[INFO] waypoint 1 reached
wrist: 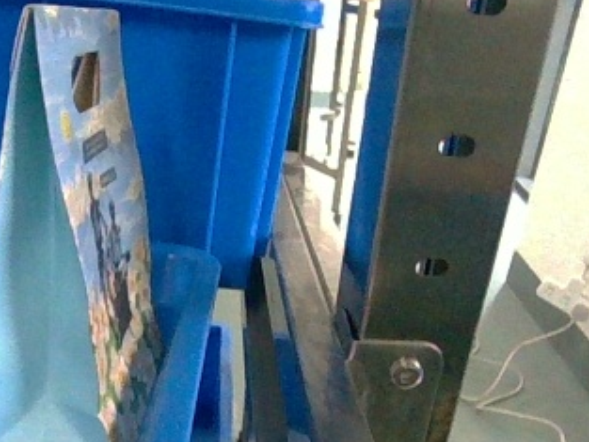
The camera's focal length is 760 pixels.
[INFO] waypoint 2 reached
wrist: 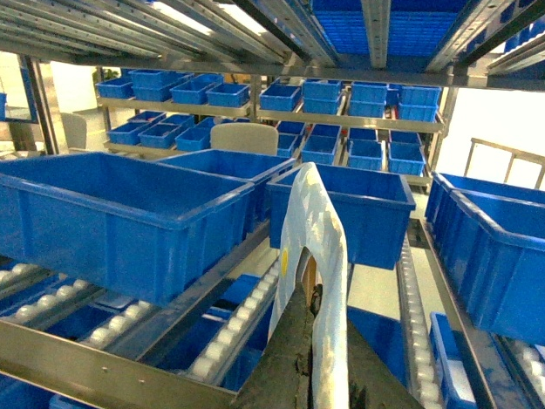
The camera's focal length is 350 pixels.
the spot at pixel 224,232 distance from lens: 74.0 cm
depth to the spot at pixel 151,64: 124.6 cm
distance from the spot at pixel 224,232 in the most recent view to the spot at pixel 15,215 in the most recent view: 38.6 cm
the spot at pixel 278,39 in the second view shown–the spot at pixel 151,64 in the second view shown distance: 52.8 cm
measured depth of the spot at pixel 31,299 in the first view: 23.5 cm
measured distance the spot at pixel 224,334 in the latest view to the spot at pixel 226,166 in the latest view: 82.8 cm
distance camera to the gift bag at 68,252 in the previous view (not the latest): 23.0 cm
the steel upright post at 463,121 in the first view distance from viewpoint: 27.7 cm
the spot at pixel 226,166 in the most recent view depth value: 130.3 cm
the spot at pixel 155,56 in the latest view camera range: 116.1 cm
